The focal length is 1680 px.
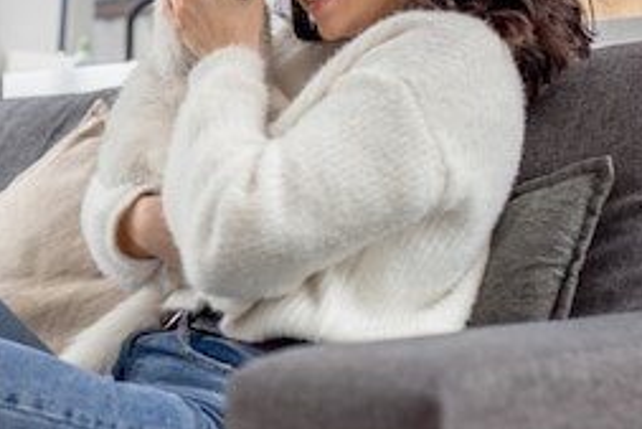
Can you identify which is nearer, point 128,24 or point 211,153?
point 211,153

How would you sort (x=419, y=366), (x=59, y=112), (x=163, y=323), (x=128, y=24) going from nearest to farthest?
(x=419, y=366), (x=163, y=323), (x=59, y=112), (x=128, y=24)

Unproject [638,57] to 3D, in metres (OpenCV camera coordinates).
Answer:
(0.29, -0.15, 1.57)

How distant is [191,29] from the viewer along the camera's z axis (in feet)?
5.17

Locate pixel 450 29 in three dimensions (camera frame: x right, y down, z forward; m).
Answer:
(0.11, -0.15, 1.40)

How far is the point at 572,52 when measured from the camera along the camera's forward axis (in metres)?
1.58

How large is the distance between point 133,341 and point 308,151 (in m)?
0.34

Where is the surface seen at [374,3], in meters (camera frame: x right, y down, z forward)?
(0.05, -0.20, 1.56)

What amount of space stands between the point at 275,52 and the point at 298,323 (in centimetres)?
39

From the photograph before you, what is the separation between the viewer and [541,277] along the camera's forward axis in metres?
1.41

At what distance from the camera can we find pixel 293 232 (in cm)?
128

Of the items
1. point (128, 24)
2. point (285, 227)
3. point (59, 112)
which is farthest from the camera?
point (128, 24)

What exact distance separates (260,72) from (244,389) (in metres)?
0.54

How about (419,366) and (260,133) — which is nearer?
(419,366)

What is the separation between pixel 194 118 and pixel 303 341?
212mm

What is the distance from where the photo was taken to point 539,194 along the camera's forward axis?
1.47 m

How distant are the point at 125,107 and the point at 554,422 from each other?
74cm

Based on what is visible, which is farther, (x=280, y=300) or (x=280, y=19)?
(x=280, y=19)

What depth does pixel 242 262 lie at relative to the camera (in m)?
1.31

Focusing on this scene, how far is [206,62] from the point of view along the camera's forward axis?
4.90ft

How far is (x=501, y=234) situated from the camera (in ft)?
4.78

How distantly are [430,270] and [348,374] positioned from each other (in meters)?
0.39

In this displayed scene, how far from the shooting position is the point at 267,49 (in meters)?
1.62
